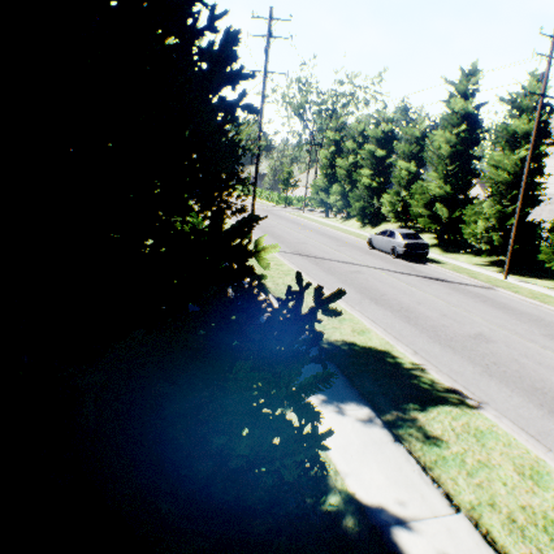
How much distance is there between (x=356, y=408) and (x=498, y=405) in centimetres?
295

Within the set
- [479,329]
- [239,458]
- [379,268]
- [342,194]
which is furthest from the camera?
[342,194]

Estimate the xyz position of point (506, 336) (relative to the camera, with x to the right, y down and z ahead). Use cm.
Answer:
(666, 170, 1170)

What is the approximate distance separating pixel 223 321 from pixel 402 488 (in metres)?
3.44

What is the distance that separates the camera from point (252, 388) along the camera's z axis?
104 inches

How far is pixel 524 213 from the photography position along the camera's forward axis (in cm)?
2212

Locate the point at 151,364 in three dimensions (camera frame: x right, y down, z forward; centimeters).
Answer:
(-88, 62, 304)

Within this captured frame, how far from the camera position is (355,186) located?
4294cm

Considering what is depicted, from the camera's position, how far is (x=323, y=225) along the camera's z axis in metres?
39.1

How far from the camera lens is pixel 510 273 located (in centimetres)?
2291

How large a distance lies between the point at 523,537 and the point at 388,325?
7.33 m

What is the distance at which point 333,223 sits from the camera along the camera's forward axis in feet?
143

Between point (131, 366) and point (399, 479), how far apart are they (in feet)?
12.6

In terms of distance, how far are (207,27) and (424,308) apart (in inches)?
482

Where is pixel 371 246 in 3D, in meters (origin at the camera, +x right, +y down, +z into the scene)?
(6.24, -2.02, 26.86)

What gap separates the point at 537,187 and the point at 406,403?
64.8 feet

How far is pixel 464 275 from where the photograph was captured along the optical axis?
20.5 m

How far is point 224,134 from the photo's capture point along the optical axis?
3569 millimetres

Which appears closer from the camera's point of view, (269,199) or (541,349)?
(541,349)

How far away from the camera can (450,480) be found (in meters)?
5.32

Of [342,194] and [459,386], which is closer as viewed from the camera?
[459,386]

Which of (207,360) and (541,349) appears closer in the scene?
(207,360)

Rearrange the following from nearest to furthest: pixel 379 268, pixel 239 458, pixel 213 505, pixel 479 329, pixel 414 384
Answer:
pixel 213 505 → pixel 239 458 → pixel 414 384 → pixel 479 329 → pixel 379 268
